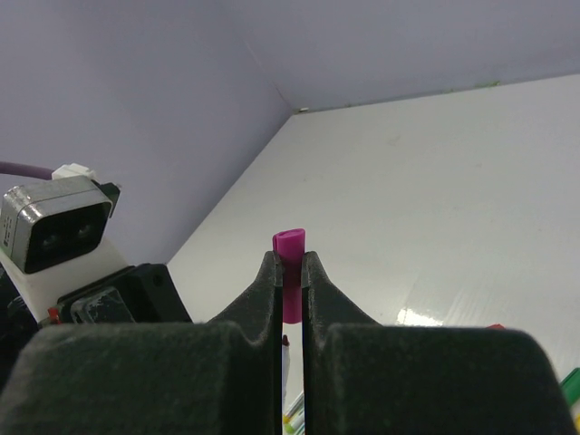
What depth does the camera see the spot at (390, 273) at, in centimetres? Tell me briefly.
It's 42.1 cm away.

distance from camera to the spot at (444, 257), in centimetres? Tell me briefly.
The camera is 39.4 cm from the spot at (444, 257).

Length of the straight line joining the spot at (444, 257) and the spot at (113, 50), in centimetres? Tell me briefly.
About 68.4 cm, straight-line.

The spot at (541, 222) or the spot at (237, 370): which one is nearer the camera? Tell me briefly.
The spot at (237, 370) is closer.

What's the z-distance of the spot at (113, 50) from the camera, in centimetres? Tell me briefly.
Around 66.6 cm.

Using depth, how far is the spot at (45, 34) from the spot at (237, 370), in centimetres? Tell me briefly.
It comes to 77.7 cm.

Looking at this photo, what's the depth of the spot at (221, 394), in centimetres? Tell me briefly.
Its depth is about 3.3 cm.

Now find how far the spot at (221, 394) is from the spot at (390, 273). [centimetres] Tell me briefly.
Close to 40.8 cm.

